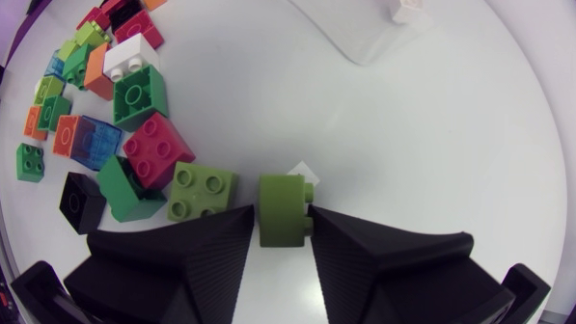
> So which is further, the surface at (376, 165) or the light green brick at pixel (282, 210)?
surface at (376, 165)
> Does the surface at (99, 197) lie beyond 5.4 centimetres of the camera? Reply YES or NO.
YES
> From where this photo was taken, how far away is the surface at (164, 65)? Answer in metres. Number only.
0.130
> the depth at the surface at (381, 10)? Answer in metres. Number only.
0.146
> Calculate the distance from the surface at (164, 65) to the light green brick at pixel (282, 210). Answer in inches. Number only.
5.2
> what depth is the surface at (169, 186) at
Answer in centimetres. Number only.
11.9
